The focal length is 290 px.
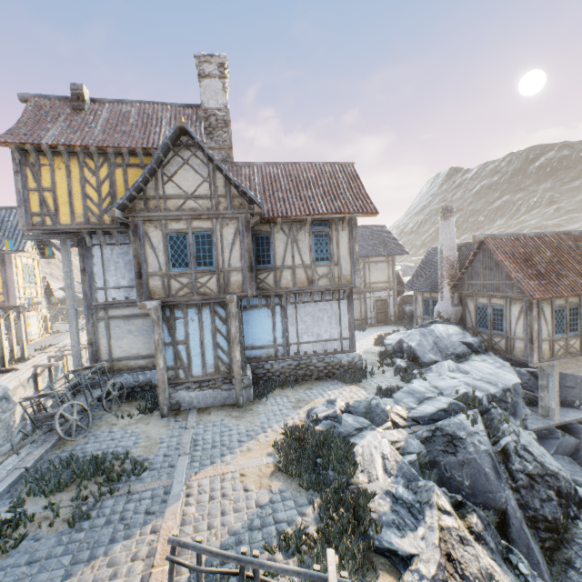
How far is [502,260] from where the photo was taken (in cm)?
1377

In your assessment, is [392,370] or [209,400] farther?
[392,370]

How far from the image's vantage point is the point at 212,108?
13227 mm

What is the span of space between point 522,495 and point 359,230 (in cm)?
2174

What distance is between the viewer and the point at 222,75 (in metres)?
13.2

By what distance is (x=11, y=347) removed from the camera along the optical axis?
19.4 meters

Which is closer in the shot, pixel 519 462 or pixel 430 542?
pixel 430 542

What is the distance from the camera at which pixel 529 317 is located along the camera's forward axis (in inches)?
516

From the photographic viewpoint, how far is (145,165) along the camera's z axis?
1160 cm

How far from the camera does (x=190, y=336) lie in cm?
1067

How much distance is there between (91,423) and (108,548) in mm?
5502

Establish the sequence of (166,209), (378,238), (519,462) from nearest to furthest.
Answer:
(519,462), (166,209), (378,238)

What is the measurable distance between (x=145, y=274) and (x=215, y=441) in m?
5.97

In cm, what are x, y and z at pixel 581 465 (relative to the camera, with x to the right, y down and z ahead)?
(1363, 817, 1366)

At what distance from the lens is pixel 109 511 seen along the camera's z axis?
19.9ft

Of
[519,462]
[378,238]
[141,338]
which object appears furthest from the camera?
[378,238]

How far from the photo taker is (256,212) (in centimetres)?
1014

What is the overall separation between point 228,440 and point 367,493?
14.2 feet

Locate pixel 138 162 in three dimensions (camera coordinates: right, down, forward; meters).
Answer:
(-6.06, -5.12, 11.57)

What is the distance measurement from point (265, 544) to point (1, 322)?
20.7 m

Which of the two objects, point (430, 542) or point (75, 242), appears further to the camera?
point (75, 242)

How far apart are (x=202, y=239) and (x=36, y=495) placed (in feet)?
26.1

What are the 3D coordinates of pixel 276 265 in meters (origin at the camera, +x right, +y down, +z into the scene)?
(-0.58, -1.07, 12.01)
